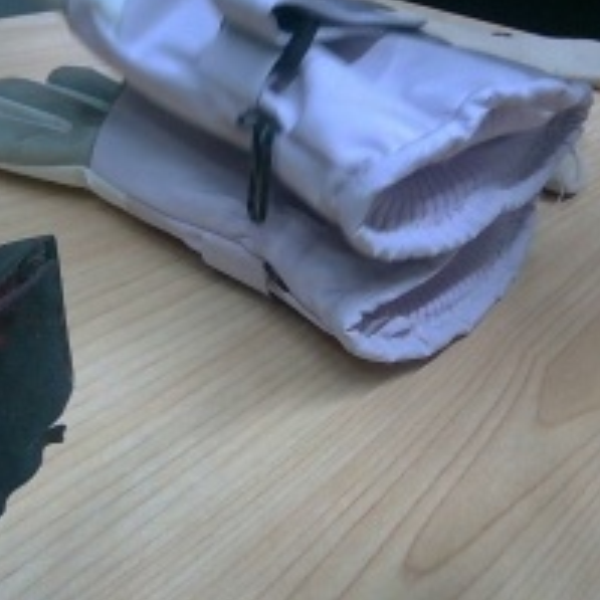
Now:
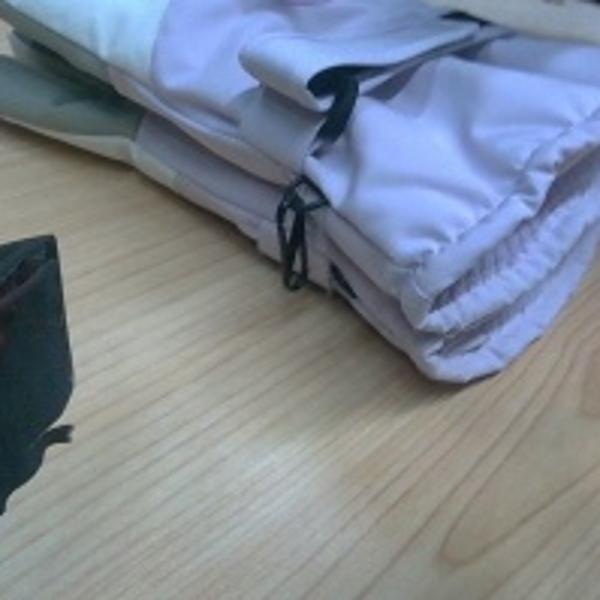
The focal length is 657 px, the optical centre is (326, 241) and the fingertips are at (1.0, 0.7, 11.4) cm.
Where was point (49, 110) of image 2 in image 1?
[12, 145]
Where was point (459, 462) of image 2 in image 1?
[421, 477]
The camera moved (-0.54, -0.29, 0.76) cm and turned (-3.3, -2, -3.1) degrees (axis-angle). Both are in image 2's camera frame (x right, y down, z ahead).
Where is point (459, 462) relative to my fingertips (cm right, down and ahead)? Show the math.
Match in image 1: (421, 477)
Lens distortion: small
With the camera's turn undone = (421, 477) rotated by (3.3, 2, 3.1) degrees = (431, 442)
Shift in x = 431 - 459 = -28 px
Pixels from centre = 431 - 326 = 105 px
Depth = (focal length * move right - pixels from centre * move ahead) / shift = (657 * (-0.54) - 105 * 0.76) / (-28) = (-354.78 - 79.8) / (-28) = -434.58 / (-28) = 15.5 cm
Right of the camera = (x - centre x) * depth / focal length = (459 - 326) * 15.5 / 657 = 3.1 cm
Down from the camera = (y - centre y) * depth / focal length = (462 - 241) * 15.5 / 657 = 5.2 cm
From the fingertips = (right, down, depth) - fingertips = (3.1, 5.2, 15.5) - (1.0, 0.7, 11.4) = (2.1, 4.5, 4.1) cm
Between the fingers? no
